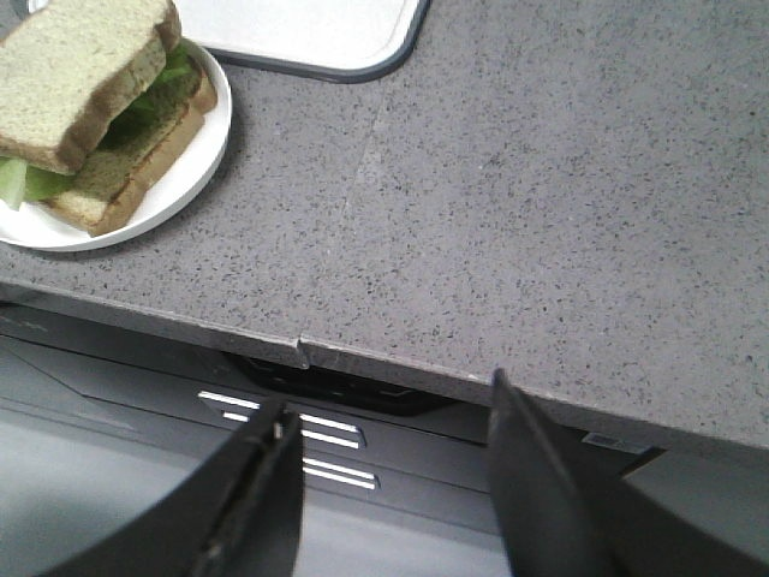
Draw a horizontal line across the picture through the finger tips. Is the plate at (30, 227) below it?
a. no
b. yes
a
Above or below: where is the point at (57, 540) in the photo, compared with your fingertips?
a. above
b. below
b
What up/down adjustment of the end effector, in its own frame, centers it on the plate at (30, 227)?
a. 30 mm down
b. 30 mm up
a
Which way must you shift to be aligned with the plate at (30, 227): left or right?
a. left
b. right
a
